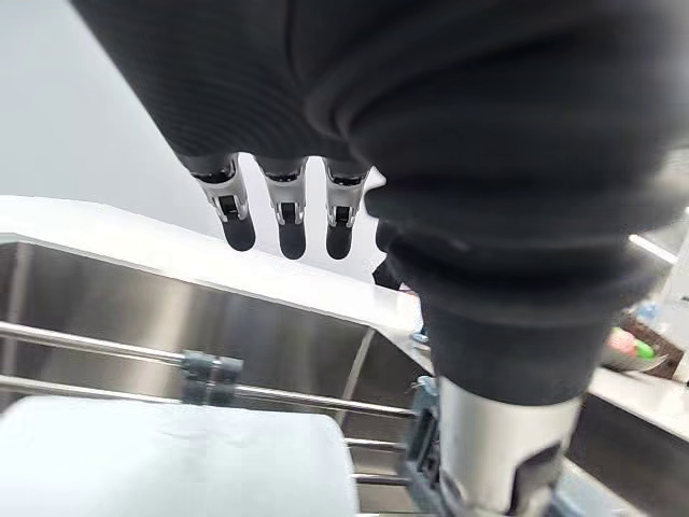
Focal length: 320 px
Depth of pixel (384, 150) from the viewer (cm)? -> ~5.4 centimeters
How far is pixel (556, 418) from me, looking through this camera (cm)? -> ~6.9 centimeters
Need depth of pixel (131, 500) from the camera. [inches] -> ~4.2 inches
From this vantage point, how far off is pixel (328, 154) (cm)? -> ~8.2 centimeters
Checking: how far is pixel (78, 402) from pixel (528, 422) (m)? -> ~0.168 meters
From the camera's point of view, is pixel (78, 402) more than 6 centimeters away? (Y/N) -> Y
